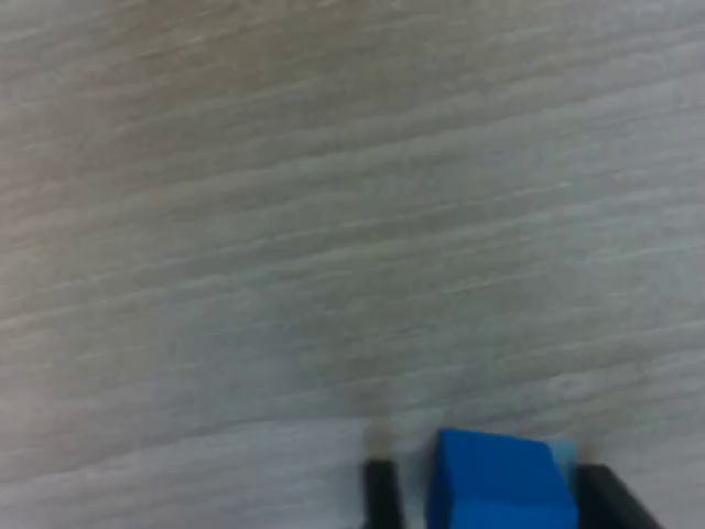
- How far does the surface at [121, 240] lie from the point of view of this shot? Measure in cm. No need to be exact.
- 15 centimeters
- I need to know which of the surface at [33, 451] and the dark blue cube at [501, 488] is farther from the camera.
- the surface at [33, 451]
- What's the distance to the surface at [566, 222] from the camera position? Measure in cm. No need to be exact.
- 14 centimeters
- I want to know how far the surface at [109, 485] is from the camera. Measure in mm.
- 168 millimeters
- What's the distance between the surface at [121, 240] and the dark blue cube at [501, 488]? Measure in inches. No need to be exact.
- 4 inches
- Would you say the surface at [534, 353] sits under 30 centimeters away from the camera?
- yep
